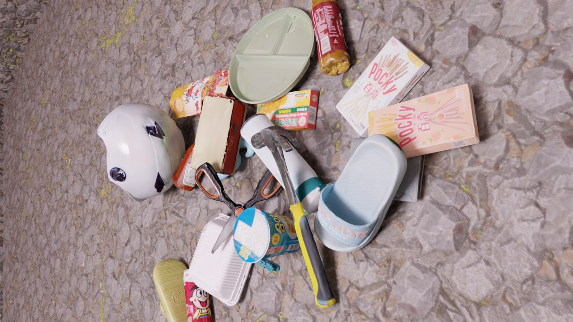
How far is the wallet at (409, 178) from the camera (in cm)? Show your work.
Edges: (350, 157), (422, 179)
Actual size across the view ≈ 12.3 cm
Size in the image = √((422 - 350)² + (179 - 157)²) = 75 px
Focal length ≈ 410 px
Distance = focal length × actual size / size in the image = 410 × 12.3 / 75 = 67.2 cm
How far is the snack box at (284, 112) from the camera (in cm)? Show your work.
Edges: (256, 111), (317, 110)
Actual size across the view ≈ 12.7 cm
Size in the image = √((317 - 256)² + (111 - 110)²) = 61 px
Distance = focal length × actual size / size in the image = 410 × 12.7 / 61 = 85.4 cm
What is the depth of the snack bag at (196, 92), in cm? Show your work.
Edges: (170, 107), (228, 85)
Actual size across the view ≈ 15.9 cm
Size in the image = √((228 - 170)² + (107 - 85)²) = 62 px
Distance = focal length × actual size / size in the image = 410 × 15.9 / 62 = 105.1 cm
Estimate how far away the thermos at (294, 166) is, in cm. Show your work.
Edges: (246, 119), (317, 207)
Actual size across the view ≈ 21.7 cm
Size in the image = √((317 - 246)² + (207 - 119)²) = 113 px
Distance = focal length × actual size / size in the image = 410 × 21.7 / 113 = 78.7 cm
